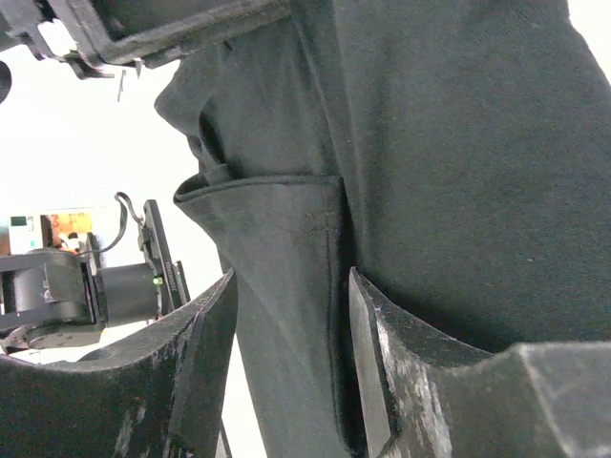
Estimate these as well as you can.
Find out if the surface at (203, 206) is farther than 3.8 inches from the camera Yes
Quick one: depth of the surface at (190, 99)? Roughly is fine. 10 inches, roughly.
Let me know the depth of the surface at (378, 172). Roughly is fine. 5 inches or so.
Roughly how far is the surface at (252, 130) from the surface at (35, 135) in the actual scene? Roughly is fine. roughly 20 inches
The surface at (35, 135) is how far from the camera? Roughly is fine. Looks like 21 inches.
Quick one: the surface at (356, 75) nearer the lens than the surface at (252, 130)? Yes
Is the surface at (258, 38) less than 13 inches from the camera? Yes
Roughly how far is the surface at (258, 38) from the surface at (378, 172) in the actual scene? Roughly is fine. I'd say 4 inches.
